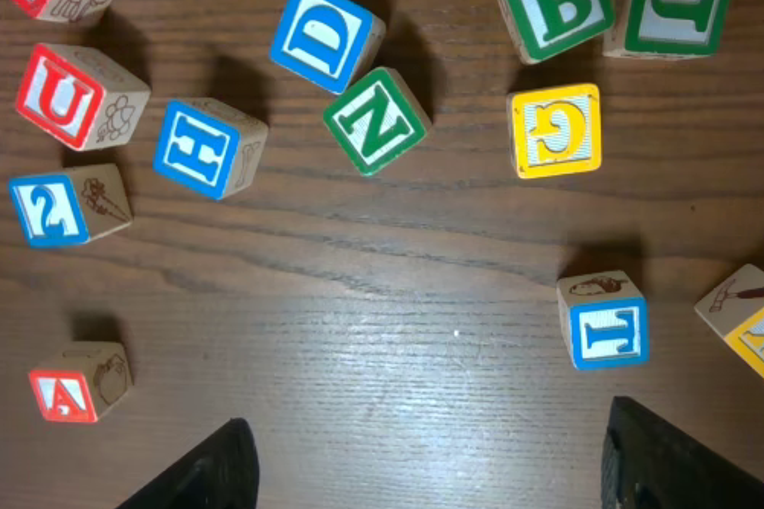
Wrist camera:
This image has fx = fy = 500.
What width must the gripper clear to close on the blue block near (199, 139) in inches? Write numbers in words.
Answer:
one inch
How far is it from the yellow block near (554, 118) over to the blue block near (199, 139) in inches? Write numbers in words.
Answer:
five inches
